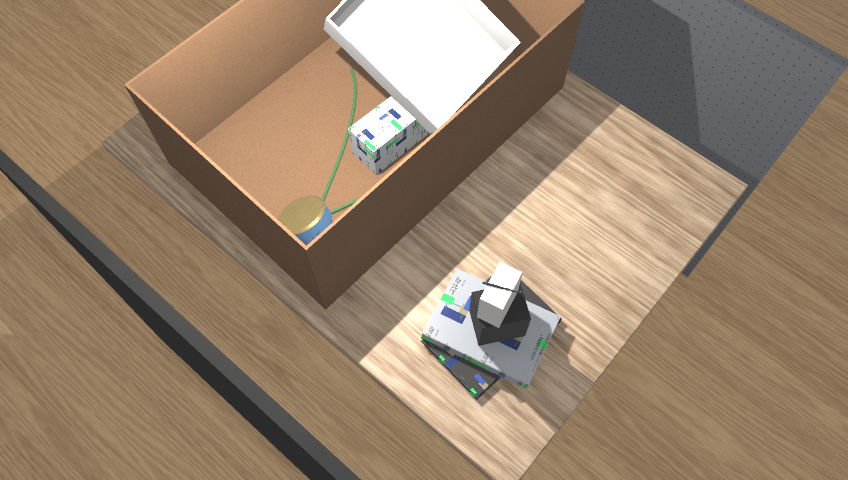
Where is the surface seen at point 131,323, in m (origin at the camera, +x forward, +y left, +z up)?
(2.021, 0.768, -0.219)

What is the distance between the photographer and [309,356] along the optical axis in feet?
6.495

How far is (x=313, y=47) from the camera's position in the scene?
144.4cm

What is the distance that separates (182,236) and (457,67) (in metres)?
1.141

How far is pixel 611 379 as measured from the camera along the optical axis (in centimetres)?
195.0

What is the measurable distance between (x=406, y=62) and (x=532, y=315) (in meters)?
0.469

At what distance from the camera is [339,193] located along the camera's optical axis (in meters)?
1.314

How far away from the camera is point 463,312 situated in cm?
117.8

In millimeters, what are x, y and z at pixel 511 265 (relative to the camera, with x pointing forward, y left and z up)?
(1256, -143, -42)

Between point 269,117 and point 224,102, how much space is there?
83 millimetres

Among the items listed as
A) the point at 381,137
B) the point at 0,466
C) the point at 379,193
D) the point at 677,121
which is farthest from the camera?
the point at 0,466

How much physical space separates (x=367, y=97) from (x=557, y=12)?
1.206 feet

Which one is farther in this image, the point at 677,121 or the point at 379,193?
the point at 677,121

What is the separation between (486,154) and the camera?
133.1 centimetres

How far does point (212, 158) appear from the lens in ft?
4.417

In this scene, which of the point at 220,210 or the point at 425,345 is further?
the point at 220,210

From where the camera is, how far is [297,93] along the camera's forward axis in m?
1.407
